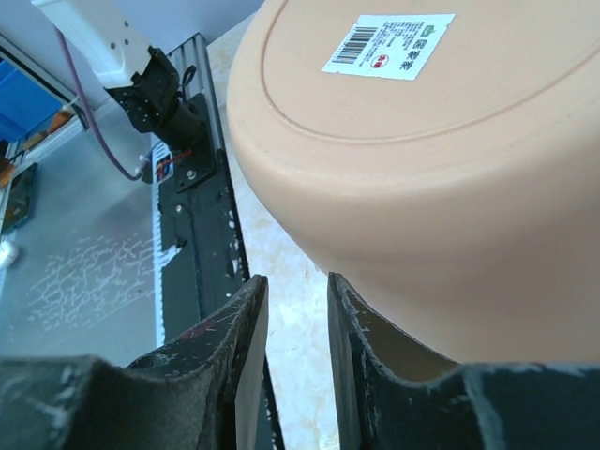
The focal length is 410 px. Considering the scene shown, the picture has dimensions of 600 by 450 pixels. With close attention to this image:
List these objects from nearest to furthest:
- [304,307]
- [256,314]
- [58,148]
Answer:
1. [256,314]
2. [304,307]
3. [58,148]

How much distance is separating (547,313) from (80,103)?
3.047ft

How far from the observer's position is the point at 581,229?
0.382 ft

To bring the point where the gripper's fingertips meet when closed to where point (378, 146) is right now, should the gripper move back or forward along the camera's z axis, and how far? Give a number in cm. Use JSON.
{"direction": "back", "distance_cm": 2.0}

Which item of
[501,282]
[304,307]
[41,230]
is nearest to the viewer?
[501,282]

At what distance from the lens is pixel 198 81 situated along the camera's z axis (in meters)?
0.719

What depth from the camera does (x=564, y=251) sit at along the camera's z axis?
0.403 ft

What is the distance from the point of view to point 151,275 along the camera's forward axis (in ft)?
1.735

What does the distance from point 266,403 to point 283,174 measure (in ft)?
0.965

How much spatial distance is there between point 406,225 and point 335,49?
84 millimetres

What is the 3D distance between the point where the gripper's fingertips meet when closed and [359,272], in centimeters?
2.4

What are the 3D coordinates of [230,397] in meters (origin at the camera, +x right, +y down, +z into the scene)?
(-0.013, 0.032, 0.074)

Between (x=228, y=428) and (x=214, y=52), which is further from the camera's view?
(x=214, y=52)

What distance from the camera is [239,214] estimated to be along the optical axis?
1.682 feet

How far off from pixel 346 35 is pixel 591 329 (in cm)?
16.3

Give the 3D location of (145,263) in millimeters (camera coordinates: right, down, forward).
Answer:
(-206, 52, 545)

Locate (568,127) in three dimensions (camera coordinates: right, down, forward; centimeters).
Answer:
(7.0, -2.5, 10.3)

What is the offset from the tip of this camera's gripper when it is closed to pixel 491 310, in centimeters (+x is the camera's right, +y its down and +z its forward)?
(7.3, 1.1, 0.1)

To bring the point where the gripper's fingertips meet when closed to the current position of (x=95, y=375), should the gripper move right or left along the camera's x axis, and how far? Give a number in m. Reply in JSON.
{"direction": "left", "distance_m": 0.016}

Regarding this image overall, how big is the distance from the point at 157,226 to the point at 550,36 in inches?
20.96

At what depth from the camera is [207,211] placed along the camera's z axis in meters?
0.539

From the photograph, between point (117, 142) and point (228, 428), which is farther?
point (117, 142)

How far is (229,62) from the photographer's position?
0.706 m

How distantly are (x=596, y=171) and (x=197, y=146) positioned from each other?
56.8 cm

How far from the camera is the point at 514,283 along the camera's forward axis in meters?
0.135

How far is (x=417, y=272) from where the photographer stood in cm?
13.7

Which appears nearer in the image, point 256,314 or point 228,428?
point 228,428
